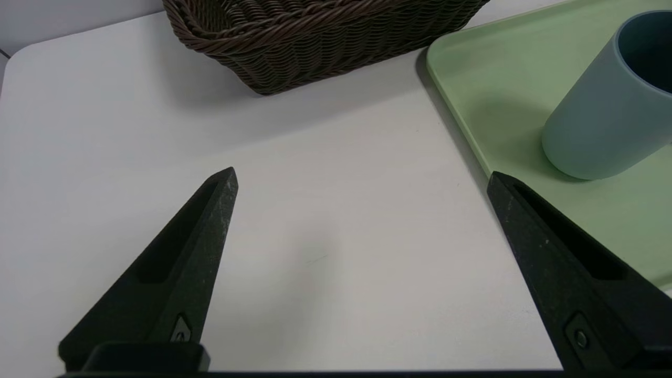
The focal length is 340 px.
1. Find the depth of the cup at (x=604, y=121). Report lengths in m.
Around 0.213 meters.
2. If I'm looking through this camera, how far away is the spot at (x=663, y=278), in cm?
Around 23.7 centimeters.
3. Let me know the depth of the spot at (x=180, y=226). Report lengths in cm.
Around 9.1 centimeters.
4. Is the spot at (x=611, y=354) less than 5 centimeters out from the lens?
No.
